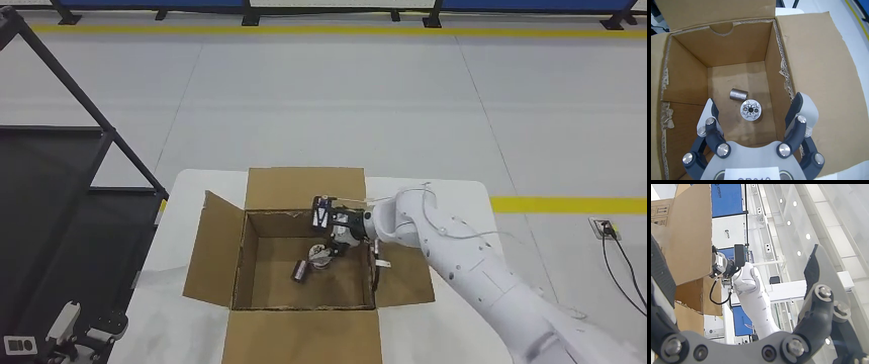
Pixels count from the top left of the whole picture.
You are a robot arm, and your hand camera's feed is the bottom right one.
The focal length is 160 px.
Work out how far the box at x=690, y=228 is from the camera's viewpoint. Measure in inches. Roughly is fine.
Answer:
11 inches
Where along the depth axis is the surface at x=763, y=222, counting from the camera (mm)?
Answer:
6540 millimeters
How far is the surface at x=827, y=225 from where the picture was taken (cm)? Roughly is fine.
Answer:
499 centimeters
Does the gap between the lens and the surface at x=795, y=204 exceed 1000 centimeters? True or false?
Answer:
False
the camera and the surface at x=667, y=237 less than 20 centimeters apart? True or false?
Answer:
False
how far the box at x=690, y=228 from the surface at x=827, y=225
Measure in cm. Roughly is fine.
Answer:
537 centimeters
